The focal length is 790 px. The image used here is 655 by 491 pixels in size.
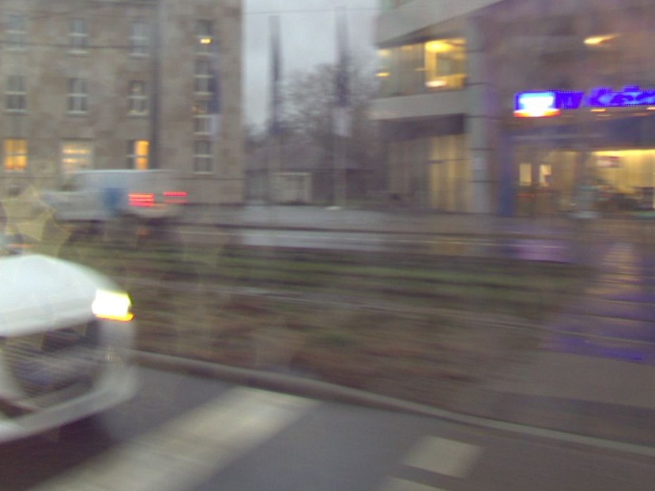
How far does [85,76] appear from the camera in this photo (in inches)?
1751

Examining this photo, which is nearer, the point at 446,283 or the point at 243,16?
the point at 446,283

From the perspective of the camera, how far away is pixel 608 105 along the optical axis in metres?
33.9

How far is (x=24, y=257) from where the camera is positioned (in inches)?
196

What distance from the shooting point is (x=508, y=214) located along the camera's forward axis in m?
33.7

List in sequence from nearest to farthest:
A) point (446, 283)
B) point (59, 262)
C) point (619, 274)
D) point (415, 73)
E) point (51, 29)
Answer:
point (59, 262), point (446, 283), point (619, 274), point (415, 73), point (51, 29)

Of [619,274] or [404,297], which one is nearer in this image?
[404,297]

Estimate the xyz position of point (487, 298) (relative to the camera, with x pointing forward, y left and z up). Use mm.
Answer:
(10164, -1901, -612)

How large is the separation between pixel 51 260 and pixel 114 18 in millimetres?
43399

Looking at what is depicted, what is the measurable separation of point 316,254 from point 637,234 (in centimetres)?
998

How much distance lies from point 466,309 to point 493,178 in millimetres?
27056

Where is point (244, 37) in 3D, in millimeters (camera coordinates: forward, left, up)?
(46668, 4994, 12186)

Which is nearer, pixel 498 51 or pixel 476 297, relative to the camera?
pixel 476 297

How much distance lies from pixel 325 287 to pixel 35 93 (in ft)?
123

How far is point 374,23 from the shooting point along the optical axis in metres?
40.1

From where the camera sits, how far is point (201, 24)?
4557 centimetres

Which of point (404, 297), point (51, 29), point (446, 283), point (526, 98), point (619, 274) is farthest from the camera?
point (51, 29)

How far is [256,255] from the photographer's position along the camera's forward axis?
1672 centimetres

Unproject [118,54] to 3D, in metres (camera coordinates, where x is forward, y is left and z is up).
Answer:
(45.20, 12.40, 11.02)

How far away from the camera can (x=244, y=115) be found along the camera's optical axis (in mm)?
46931

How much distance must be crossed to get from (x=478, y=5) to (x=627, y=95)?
22.5 feet

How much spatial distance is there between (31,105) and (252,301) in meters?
38.7

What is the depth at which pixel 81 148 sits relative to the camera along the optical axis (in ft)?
148
